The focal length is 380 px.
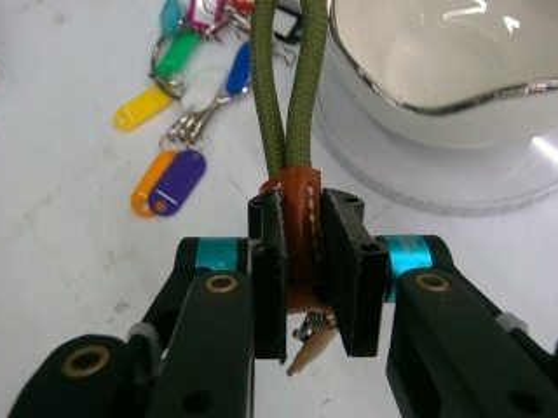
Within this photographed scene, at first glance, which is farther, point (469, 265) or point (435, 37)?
point (435, 37)

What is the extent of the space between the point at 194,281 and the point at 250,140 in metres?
0.184

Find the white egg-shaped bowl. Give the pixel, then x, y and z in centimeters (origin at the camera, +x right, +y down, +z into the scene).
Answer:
(485, 79), at (11.7, -7.4, 21.9)

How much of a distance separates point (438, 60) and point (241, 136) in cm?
12.7

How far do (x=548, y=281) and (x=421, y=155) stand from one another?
0.090 meters

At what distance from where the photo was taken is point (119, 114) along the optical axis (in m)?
0.263

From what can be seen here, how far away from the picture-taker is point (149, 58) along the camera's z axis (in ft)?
0.911

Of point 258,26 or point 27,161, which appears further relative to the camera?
point 27,161

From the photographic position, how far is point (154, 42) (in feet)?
0.924

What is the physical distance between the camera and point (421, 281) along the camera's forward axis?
0.070 metres

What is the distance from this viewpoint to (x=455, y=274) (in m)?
0.078

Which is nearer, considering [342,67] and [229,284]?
[229,284]

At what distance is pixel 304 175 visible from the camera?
9.8 centimetres

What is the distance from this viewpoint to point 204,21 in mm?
266

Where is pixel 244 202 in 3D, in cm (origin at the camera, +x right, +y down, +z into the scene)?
(-2.1, -0.4, 23.2)

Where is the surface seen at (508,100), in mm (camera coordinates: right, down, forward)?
(82, -39, 139)

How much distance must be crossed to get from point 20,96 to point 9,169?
6.3 cm

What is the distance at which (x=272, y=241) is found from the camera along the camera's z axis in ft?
0.261
